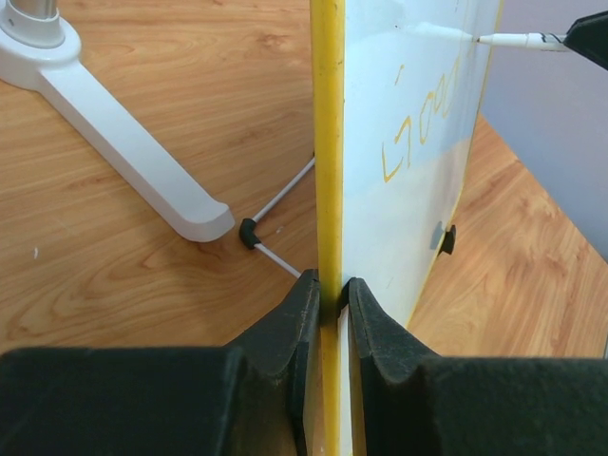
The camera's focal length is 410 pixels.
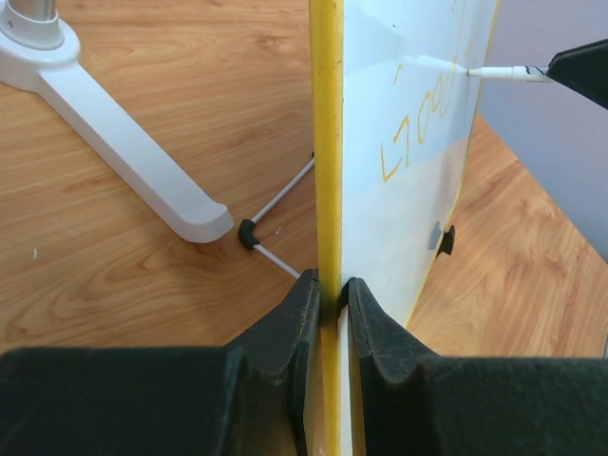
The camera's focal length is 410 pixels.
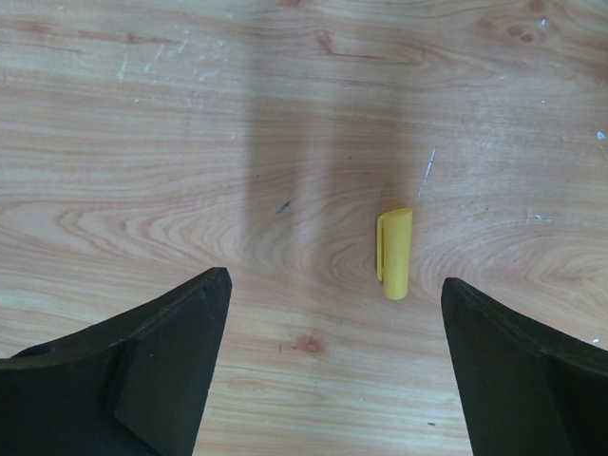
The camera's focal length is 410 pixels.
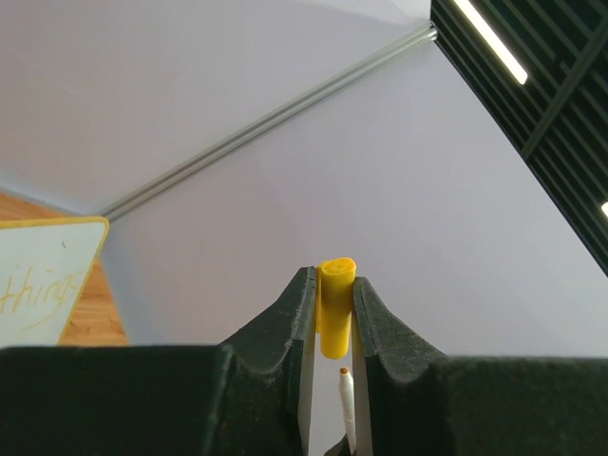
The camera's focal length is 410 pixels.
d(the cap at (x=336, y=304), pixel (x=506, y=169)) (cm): 79.9
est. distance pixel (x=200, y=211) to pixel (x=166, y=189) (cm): 11.0
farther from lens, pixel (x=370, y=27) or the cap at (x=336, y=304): pixel (x=370, y=27)
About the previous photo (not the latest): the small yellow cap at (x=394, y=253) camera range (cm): 17.5
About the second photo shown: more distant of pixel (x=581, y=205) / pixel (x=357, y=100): pixel (x=581, y=205)
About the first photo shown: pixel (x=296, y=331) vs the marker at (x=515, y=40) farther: marker at (x=515, y=40)
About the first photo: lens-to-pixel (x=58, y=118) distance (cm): 29.4
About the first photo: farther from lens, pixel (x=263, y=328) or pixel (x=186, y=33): pixel (x=186, y=33)
